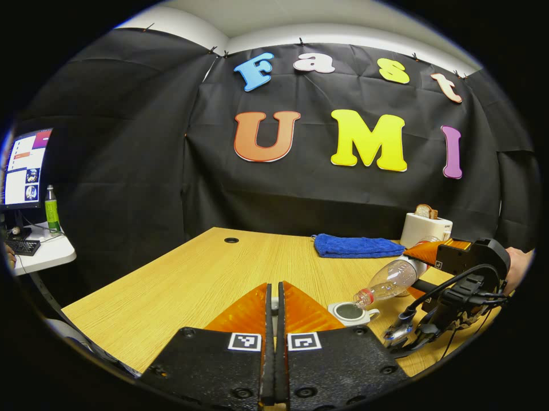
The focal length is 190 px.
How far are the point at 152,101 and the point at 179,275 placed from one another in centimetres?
81.6

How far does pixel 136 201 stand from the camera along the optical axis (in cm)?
57.5

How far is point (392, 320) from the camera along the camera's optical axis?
19.6cm

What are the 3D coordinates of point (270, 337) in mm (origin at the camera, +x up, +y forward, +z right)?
(-78, 70, -3)

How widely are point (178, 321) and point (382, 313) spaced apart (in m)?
0.339

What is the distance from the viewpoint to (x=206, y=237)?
59.8 centimetres

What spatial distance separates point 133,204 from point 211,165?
0.408 metres

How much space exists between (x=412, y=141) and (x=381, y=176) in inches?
10.49

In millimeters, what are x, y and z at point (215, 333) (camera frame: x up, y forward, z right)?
(-71, 63, -29)

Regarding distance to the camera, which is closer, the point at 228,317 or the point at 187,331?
the point at 187,331

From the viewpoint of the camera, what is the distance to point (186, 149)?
0.780m

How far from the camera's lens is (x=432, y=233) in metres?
0.413

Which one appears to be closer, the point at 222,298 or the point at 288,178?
the point at 222,298

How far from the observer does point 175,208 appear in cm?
75.5

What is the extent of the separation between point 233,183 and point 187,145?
338mm

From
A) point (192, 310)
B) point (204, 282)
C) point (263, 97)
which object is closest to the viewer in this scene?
point (192, 310)

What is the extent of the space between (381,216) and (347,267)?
357 mm

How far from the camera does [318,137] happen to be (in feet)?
2.312

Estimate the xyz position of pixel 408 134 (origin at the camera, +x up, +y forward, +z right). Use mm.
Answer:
(368, 589, 599)

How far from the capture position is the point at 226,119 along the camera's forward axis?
31.20 inches

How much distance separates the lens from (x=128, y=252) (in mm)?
536

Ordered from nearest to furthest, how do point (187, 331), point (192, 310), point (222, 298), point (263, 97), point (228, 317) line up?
point (187, 331), point (228, 317), point (192, 310), point (222, 298), point (263, 97)

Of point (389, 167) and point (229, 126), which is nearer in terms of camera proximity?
point (389, 167)
